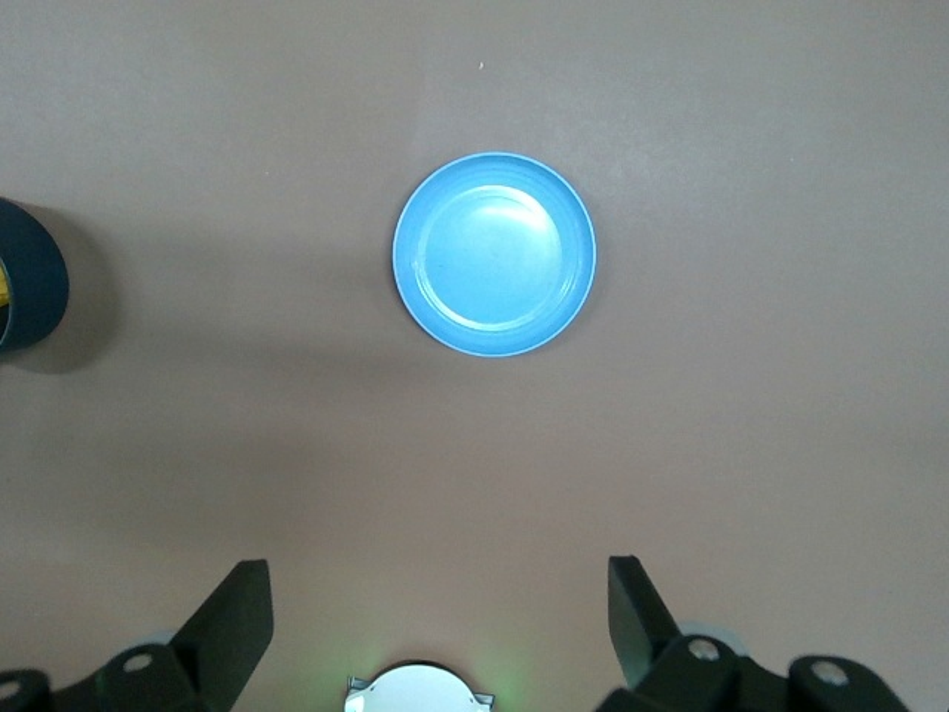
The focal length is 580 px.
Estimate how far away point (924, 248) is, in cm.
57.5
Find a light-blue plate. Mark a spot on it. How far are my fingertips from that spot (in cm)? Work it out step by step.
Where the fingertips would meet: at (439, 567), depth ~ 16.4 cm
Light-blue plate: at (496, 244), depth ~ 56.9 cm
Forward = object depth - fingertip depth = 56.9 - 16.4 = 40.5 cm
Right of the fingertips ~ 2.9 cm
Down from the fingertips ~ -17.3 cm
Straight-line distance = sqrt(forward**2 + right**2 + down**2) = sqrt(40.5**2 + 2.9**2 + (-17.3)**2) = 44.1 cm
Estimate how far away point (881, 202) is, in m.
0.564
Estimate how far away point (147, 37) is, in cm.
52.8
